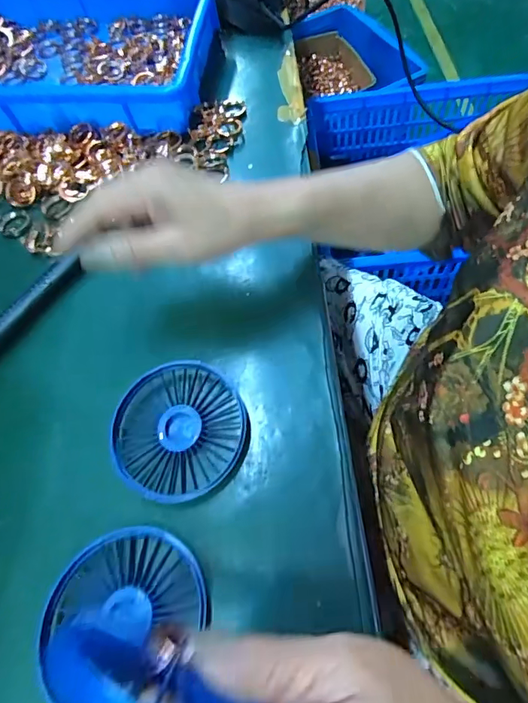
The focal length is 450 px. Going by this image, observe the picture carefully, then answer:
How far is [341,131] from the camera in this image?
99.3cm

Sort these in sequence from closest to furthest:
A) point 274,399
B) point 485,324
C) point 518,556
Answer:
point 518,556, point 485,324, point 274,399

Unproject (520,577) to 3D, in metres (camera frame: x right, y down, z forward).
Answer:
(0.114, 0.097, 0.209)

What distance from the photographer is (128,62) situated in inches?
18.43

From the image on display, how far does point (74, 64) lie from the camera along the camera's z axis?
48.4cm

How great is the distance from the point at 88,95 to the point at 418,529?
1.473 ft

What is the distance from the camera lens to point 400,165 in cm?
33.9

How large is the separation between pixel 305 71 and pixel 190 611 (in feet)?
4.284

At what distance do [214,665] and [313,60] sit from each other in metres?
1.368

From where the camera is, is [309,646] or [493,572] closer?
[309,646]

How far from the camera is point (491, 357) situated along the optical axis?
0.232m

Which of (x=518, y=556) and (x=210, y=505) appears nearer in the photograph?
(x=518, y=556)

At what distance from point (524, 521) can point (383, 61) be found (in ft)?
4.323

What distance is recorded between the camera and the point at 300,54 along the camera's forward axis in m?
1.148

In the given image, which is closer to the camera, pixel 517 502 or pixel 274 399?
pixel 517 502

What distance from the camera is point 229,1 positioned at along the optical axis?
0.476m

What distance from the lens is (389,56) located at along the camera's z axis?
1133 millimetres

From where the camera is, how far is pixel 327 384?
0.325 metres

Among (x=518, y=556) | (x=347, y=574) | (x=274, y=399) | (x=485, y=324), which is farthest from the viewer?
(x=274, y=399)

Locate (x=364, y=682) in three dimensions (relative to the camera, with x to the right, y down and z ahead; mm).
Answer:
(37, 117, 181)

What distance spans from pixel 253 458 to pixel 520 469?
167 millimetres

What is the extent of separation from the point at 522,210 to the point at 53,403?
33.8cm

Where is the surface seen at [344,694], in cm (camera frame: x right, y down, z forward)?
(3.0, 11.9, 17.9)
